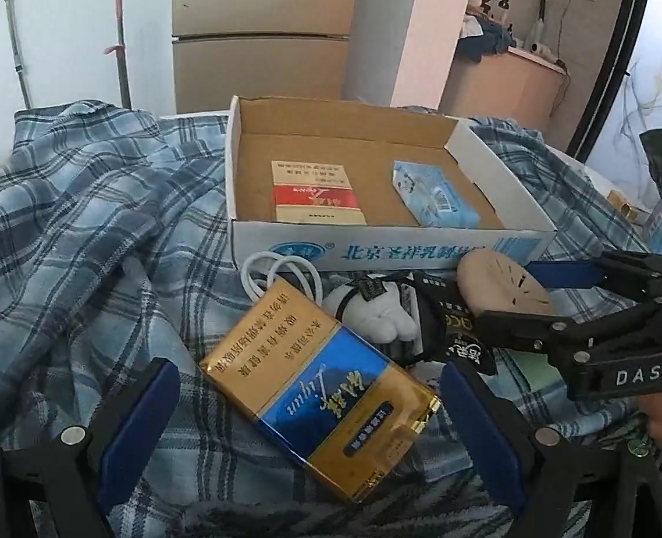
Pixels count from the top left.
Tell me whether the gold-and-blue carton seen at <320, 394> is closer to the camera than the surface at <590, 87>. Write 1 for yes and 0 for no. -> 1
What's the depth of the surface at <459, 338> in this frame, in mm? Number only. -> 172
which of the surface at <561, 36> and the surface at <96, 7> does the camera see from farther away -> surface at <561, 36>
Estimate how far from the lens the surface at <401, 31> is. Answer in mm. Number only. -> 1055
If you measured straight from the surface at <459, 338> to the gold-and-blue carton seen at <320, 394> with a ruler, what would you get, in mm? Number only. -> 81
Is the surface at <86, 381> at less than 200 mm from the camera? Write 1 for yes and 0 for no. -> 1
